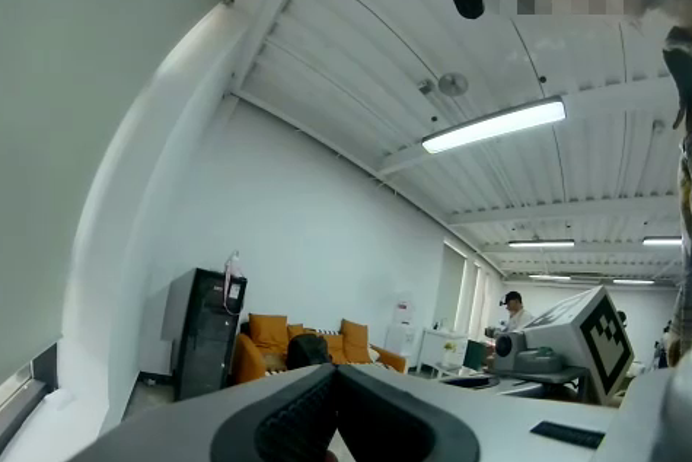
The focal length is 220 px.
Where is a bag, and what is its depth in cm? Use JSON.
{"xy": [308, 351], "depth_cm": 156.9}
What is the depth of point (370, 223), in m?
2.684
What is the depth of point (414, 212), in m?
3.227
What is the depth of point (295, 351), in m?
1.614
